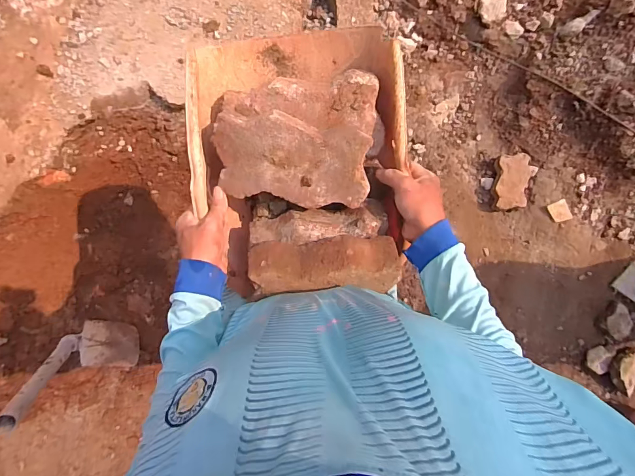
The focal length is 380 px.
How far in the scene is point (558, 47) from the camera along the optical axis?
1345 mm

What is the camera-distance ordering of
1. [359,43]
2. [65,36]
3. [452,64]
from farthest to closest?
[452,64] → [65,36] → [359,43]

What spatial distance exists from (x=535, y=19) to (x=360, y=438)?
66.26 inches

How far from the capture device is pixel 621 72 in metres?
1.257

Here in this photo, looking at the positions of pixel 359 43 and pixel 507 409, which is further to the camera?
pixel 359 43

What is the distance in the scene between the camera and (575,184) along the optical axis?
141.6 centimetres

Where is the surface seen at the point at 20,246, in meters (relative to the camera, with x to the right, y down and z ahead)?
(-0.975, 0.029, 1.237)

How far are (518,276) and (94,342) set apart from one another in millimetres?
1611

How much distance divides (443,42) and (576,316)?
120.5cm

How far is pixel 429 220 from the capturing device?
0.485 m

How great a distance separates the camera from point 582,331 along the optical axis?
1.489 metres

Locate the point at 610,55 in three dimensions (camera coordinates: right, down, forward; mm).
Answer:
(985, -612, 1265)

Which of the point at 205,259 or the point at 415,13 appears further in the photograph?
the point at 415,13

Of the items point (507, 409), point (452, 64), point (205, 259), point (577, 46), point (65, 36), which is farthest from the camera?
point (452, 64)

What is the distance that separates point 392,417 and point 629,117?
1.554 metres

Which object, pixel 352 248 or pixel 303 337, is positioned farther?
pixel 352 248

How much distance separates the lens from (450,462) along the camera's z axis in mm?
199

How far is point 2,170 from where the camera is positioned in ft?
3.762

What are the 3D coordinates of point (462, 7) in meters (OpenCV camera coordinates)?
(0.563, -0.893, 1.458)

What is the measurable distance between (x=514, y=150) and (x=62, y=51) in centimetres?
159.9

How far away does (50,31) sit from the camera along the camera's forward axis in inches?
45.59

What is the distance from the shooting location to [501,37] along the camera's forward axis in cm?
142.9

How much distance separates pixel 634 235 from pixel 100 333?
2.044m
